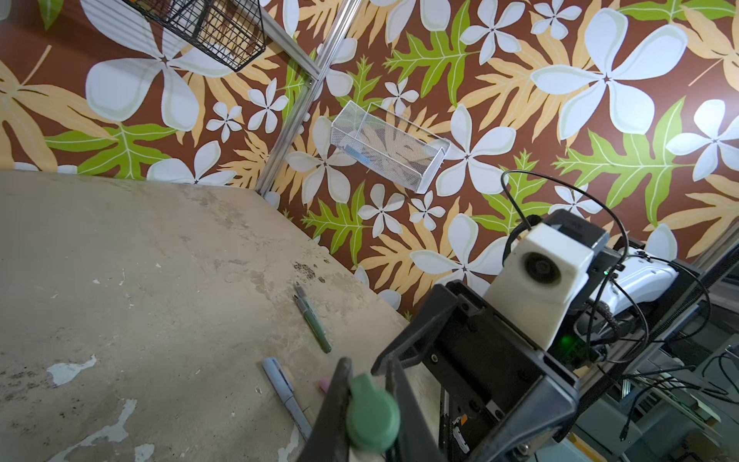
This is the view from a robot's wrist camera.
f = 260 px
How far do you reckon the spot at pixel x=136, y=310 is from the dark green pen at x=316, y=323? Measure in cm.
24.4 cm.
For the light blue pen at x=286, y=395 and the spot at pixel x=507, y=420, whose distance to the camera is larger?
The light blue pen at x=286, y=395.
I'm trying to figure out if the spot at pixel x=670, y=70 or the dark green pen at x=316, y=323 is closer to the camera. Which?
The dark green pen at x=316, y=323.
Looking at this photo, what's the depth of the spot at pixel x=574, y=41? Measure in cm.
58.5 cm.
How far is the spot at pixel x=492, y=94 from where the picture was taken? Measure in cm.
64.4 cm.
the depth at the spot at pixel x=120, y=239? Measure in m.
0.373 m.
